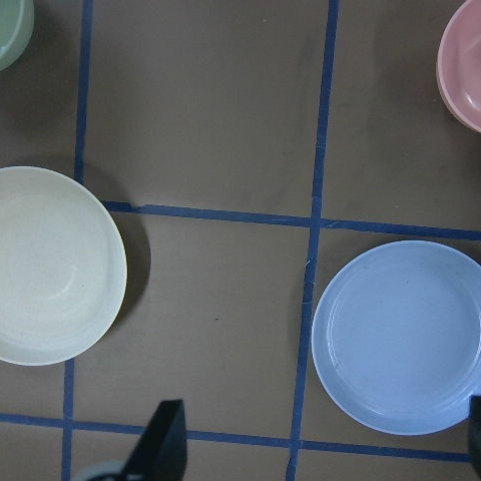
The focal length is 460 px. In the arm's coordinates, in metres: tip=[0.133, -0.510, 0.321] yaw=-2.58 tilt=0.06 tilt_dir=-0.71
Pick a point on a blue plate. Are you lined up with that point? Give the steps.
Blue plate: pixel (411, 326)
Where the gripper would land: (308, 285)
Offset right in the picture ≈ 0.108 m
Offset up in the picture ≈ -0.044 m
Picture right, in the arm's axes = (cos(yaw), sin(yaw)) = (cos(-2.58), sin(-2.58)) = (-0.846, -0.533)
Picture up, in the arm's axes = (-sin(yaw), cos(yaw)) = (0.533, -0.846)
Move = offset right × picture right + offset up × picture up = 0.108 × (-0.846, -0.533) + (-0.044) × (0.533, -0.846) = (-0.115, -0.020) m
Target = tip + move = (0.133, -0.510) + (-0.115, -0.020) = (0.018, -0.530) m
Distance to move = √((-0.115)² + (-0.020)²) = 0.117 m
Lined up (within 0.02 m)? 0.117 ≥ 0.02, so no
